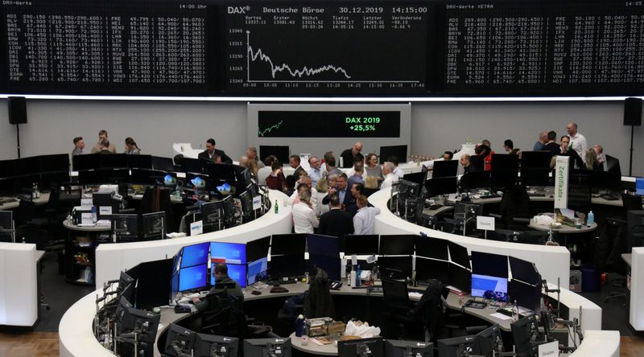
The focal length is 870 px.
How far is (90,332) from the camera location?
24.0 feet

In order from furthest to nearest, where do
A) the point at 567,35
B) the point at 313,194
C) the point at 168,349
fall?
the point at 567,35 → the point at 313,194 → the point at 168,349

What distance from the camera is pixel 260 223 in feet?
37.4

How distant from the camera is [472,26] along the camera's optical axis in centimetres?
1752

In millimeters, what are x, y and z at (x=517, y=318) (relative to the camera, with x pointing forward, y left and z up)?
(8562, -1927, -1378)

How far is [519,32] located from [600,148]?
290 cm

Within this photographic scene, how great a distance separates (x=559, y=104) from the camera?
18.0 m

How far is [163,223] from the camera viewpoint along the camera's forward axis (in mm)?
10977

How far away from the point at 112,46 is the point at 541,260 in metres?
11.0

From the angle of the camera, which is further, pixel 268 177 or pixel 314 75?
pixel 314 75

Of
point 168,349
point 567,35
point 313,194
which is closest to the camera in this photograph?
point 168,349

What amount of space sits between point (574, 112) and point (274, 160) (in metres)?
7.01

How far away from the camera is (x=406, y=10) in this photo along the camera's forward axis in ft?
57.4

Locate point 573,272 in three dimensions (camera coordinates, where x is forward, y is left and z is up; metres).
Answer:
(11.98, -3.47, -1.31)

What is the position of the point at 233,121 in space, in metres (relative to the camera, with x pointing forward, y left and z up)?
(18.23, 1.85, 1.21)

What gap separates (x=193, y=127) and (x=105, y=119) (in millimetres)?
1849

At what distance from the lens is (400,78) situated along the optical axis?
17.7 metres

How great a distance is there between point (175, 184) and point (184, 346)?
8.04 m

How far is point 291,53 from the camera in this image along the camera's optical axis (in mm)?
17625

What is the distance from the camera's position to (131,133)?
18.3 meters

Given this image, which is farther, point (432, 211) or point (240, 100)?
point (240, 100)

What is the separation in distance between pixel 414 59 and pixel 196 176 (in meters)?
5.65
